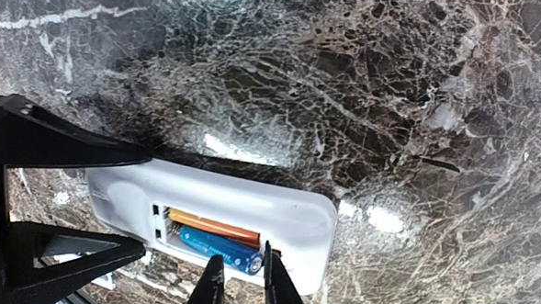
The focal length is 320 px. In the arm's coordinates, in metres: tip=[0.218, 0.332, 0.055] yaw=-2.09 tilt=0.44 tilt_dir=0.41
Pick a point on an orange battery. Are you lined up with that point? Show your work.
Orange battery: pixel (246, 237)
Going straight down, the gripper lands at: (266, 229)
Gap right in the image ≈ -0.009 m
Gap up in the image ≈ -0.005 m
Image right, in the arm's axes = (cos(yaw), sin(yaw)) = (cos(-2.09), sin(-2.09)) = (-0.496, -0.868)
Image up, in the arm's axes = (-sin(yaw), cos(yaw)) = (0.868, -0.496)
Move = gap right × image right + gap up × image up = -0.009 × (-0.496, -0.868) + (-0.005) × (0.868, -0.496) = (0.000, 0.010) m
New position = tip + move = (0.218, 0.332) + (0.000, 0.010) = (0.218, 0.342) m
Distance to move = √(0.000² + 0.010²) = 0.010 m
Lined up (within 0.02 m)? 0.010 < 0.02, so yes
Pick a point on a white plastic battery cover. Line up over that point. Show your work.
White plastic battery cover: pixel (293, 219)
Going straight down, the gripper lands at: (266, 229)
Gap right in the image ≈ 0.010 m
Gap up in the image ≈ 0.005 m
Image right, in the arm's axes = (cos(yaw), sin(yaw)) = (cos(-2.09), sin(-2.09)) = (-0.496, -0.868)
Image up, in the arm's axes = (-sin(yaw), cos(yaw)) = (0.868, -0.496)
Move = gap right × image right + gap up × image up = 0.010 × (-0.496, -0.868) + 0.005 × (0.868, -0.496) = (-0.001, -0.011) m
New position = tip + move = (0.218, 0.332) + (-0.001, -0.011) = (0.217, 0.321) m
Distance to move = √((-0.001)² + (-0.011)²) = 0.011 m
Lined up to begin with (within 0.02 m)? 0.011 < 0.02, so yes
